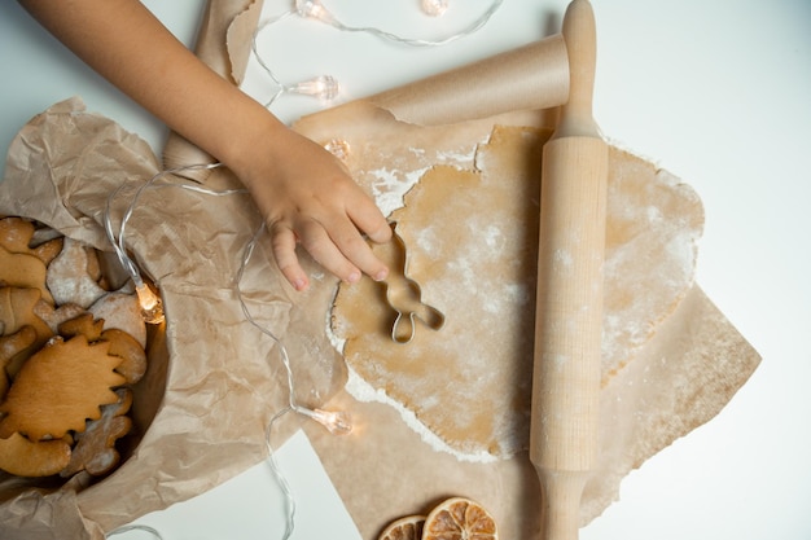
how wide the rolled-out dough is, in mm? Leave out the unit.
180

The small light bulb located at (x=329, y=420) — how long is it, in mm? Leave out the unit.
37

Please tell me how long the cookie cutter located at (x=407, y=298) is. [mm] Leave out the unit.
75

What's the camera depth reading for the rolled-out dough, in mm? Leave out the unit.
588

